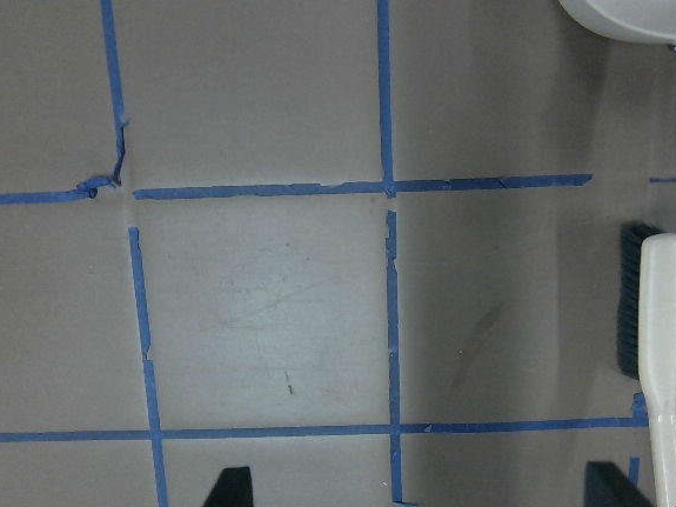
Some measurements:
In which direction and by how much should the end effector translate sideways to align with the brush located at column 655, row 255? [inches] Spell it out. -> right by nine inches
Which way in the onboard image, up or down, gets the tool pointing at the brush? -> up
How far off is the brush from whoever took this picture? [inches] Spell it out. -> eighteen inches
